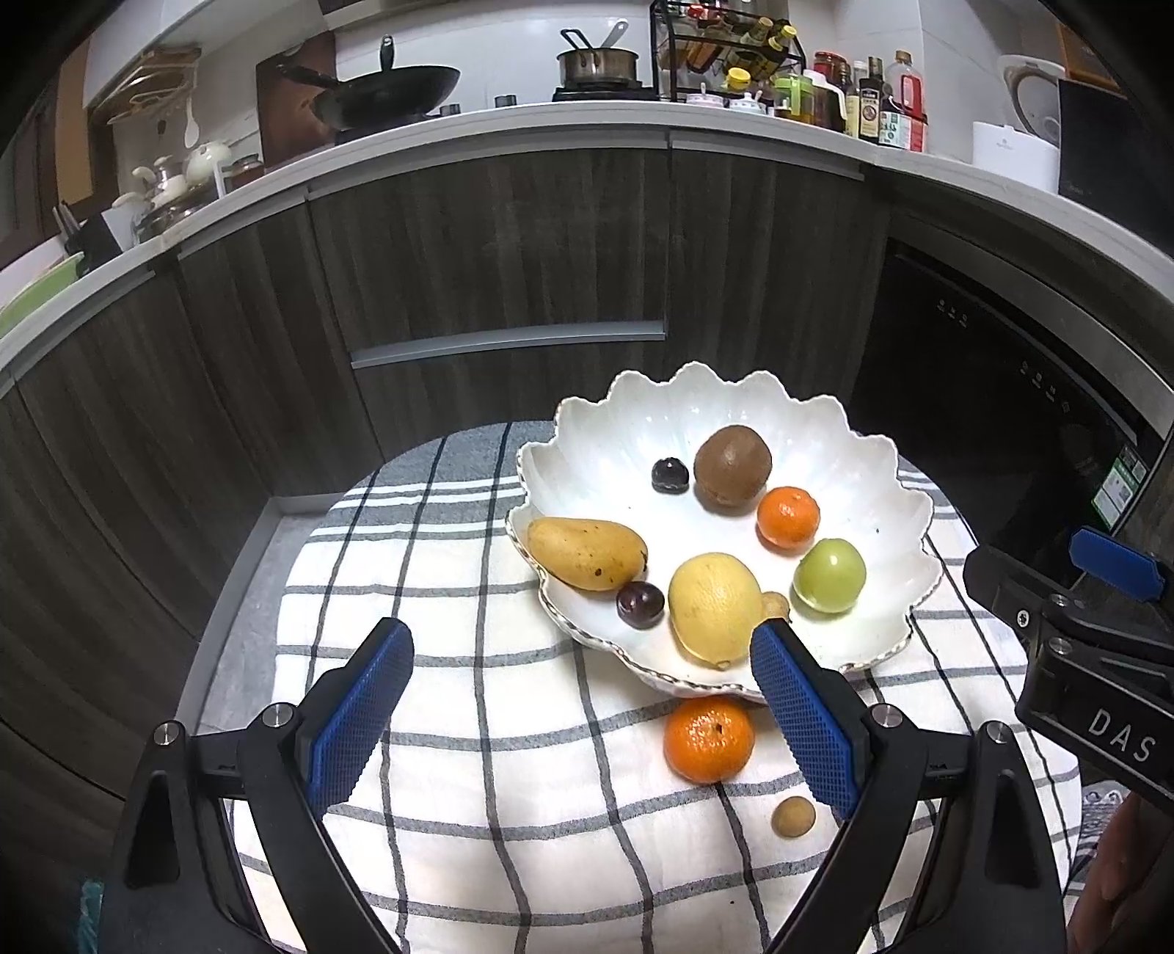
If someone blew on the green apple from the side facing the middle of the photo, which way would it drift in the image, left or right?
(A) right
(B) left
-> (A)
Tearing strips off a print of this image starting at its top, which of the kiwi or the orange mandarin near (708, 739) is torn away first?
(A) the orange mandarin
(B) the kiwi
-> (B)
If the camera were pointing due south, would the small brown round fruit near (793, 816) be west or east of the yellow mango?
(A) east
(B) west
-> (B)
Pushing it away from the image centre, which direction does the green apple go: right or left?
(A) left
(B) right
-> (B)
